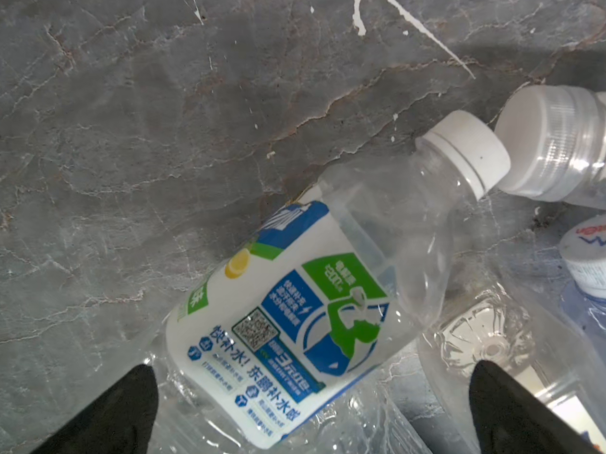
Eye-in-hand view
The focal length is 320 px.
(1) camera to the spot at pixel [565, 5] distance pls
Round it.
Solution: 13 centimetres.
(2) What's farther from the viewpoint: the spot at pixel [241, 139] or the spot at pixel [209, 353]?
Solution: The spot at pixel [241, 139].
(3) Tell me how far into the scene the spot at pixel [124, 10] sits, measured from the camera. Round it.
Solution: 15 centimetres.
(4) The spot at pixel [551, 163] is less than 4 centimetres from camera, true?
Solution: No.
